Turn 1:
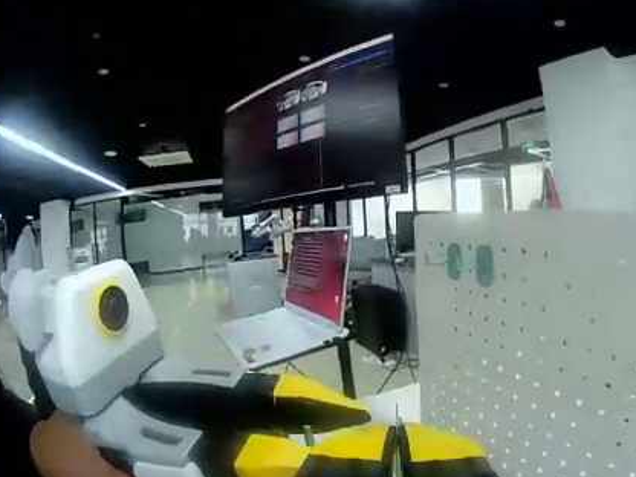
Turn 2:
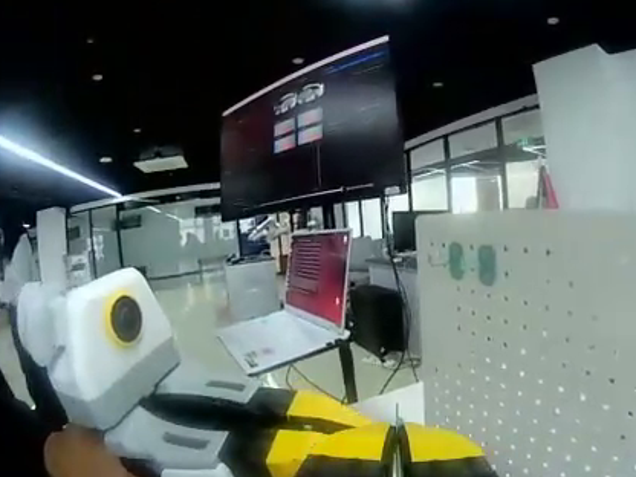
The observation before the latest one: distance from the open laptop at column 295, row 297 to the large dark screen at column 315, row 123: 0.50 m
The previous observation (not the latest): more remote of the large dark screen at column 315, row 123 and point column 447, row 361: the large dark screen at column 315, row 123
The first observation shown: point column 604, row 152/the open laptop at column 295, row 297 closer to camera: the open laptop at column 295, row 297
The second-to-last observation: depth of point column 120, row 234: 5.07 m
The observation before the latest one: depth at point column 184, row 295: 5.17 m
